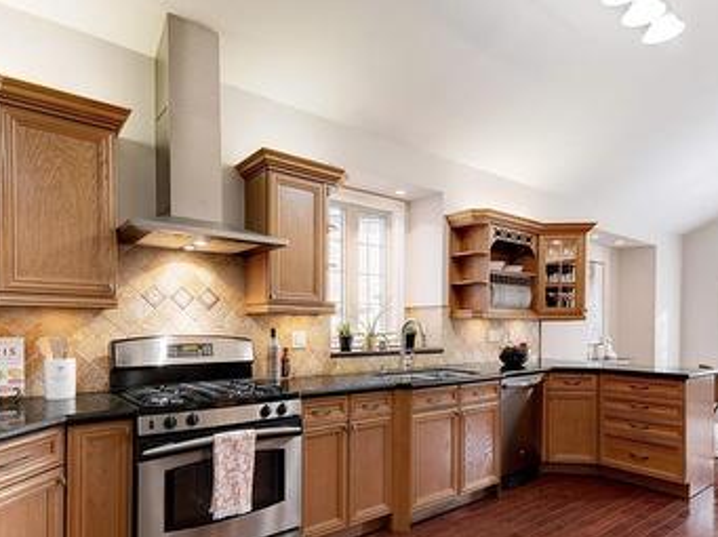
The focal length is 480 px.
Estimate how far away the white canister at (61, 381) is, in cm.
221.3
